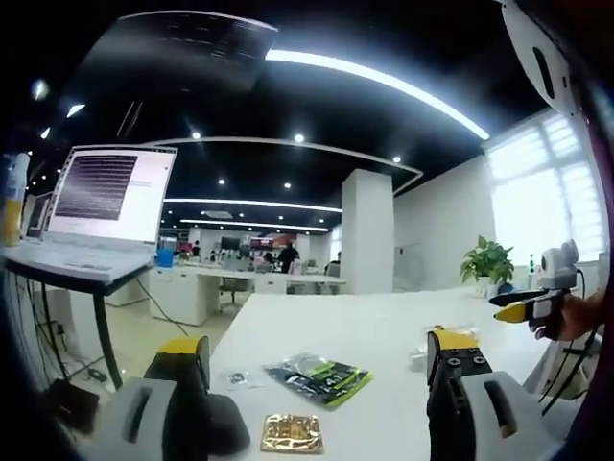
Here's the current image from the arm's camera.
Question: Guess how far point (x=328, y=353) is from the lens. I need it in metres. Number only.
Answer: 0.38

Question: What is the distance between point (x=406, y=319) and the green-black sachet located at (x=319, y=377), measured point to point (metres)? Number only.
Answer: 0.49

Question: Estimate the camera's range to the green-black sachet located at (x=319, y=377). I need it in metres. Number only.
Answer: 0.27

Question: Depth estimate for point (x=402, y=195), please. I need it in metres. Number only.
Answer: 3.93

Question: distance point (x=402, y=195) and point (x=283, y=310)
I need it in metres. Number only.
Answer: 3.93

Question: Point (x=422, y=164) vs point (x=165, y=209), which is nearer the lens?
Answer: point (x=422, y=164)

